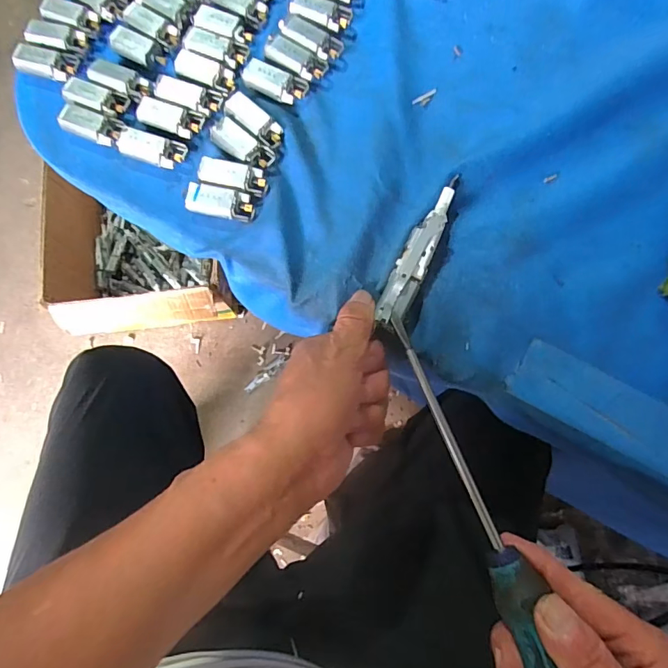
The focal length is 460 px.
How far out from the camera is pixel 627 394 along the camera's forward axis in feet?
0.96

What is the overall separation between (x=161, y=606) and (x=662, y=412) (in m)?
0.31

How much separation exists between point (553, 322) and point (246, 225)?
0.709 feet

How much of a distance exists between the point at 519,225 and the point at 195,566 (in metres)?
0.28

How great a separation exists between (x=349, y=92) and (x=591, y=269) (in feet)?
0.70

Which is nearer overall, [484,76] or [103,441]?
[484,76]

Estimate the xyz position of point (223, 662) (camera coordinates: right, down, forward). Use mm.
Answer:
(-81, 240, 338)

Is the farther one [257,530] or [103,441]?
[103,441]

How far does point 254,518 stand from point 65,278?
31.28 inches

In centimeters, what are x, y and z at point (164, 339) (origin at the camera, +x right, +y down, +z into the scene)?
(-35.6, 1.2, 97.0)

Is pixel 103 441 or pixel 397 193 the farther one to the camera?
pixel 103 441

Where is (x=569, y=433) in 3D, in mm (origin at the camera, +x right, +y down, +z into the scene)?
(149, 63, 293)

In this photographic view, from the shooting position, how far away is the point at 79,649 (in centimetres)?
19.8

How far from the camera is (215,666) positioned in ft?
1.10

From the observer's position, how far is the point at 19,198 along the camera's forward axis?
1.02m

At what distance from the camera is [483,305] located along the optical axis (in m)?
0.31

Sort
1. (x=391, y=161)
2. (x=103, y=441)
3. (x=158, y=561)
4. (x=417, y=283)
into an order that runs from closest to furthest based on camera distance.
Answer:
(x=158, y=561), (x=417, y=283), (x=391, y=161), (x=103, y=441)

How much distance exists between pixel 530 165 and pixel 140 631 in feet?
1.17

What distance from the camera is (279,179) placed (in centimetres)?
32.8

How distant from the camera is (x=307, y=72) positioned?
13.19 inches

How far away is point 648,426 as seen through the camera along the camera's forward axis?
0.29 meters

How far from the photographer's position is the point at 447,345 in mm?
300

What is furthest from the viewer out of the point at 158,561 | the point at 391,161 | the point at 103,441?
the point at 103,441
